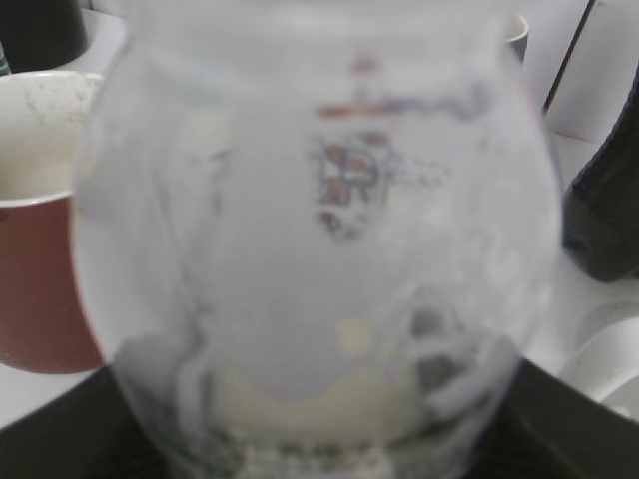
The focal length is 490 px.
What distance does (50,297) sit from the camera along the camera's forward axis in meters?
0.149

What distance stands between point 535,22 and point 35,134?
0.946ft

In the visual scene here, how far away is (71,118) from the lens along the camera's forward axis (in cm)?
19.2

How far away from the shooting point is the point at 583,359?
0.465 ft

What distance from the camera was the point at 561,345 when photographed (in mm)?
210

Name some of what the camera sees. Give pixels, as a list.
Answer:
- bottle (319,221)

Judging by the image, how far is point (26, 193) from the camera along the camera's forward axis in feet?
0.644

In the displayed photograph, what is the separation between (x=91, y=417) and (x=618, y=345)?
0.129 m

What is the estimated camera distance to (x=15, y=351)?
16.2 cm

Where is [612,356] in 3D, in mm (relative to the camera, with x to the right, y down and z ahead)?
(78, 37, 133)

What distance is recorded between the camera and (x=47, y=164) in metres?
0.198

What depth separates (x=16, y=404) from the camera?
170 mm

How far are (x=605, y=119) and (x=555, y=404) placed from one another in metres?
0.313

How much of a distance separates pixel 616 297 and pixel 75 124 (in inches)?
9.89

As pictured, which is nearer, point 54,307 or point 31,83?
point 54,307

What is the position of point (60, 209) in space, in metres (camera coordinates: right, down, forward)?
(-0.072, -0.003, 0.136)

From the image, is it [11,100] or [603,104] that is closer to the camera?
[11,100]

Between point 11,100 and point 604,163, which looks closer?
point 11,100
